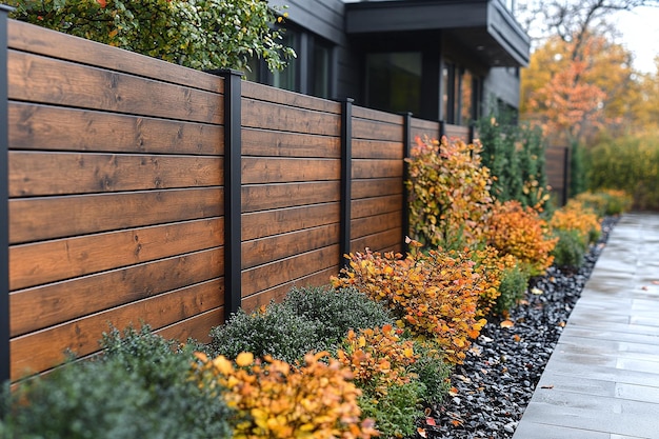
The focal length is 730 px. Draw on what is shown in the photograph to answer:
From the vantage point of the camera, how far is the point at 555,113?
30.1m

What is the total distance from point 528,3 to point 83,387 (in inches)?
1072

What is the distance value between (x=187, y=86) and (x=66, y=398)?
7.25ft

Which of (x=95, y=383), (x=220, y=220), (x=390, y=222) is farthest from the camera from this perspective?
(x=390, y=222)

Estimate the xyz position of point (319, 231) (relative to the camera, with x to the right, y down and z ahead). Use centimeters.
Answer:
(-8, 9, 556)

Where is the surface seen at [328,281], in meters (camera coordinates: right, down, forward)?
(0.00, 0.49, 5.77)

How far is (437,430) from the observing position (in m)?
3.88

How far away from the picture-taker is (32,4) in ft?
14.3

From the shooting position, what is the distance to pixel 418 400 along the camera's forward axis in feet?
12.5

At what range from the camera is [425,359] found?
13.9 feet

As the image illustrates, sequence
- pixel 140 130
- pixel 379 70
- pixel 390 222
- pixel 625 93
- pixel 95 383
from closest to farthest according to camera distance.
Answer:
1. pixel 95 383
2. pixel 140 130
3. pixel 390 222
4. pixel 379 70
5. pixel 625 93

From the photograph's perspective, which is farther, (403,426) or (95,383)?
(403,426)

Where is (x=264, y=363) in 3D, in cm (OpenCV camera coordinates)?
(-31, 69, 349)

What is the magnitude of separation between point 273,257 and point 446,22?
22.2 ft

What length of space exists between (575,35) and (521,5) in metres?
4.61

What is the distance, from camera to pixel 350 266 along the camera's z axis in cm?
603

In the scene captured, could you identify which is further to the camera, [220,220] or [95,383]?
[220,220]

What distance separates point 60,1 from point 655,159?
19975 millimetres

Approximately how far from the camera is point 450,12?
10445mm

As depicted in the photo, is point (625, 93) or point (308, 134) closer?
point (308, 134)

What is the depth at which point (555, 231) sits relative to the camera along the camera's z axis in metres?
10.7

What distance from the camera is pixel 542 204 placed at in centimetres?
1278

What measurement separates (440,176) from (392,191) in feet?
1.71
